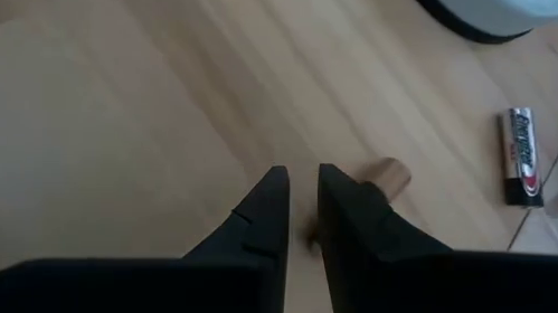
* **the stray battery actual length:** 4.9 cm
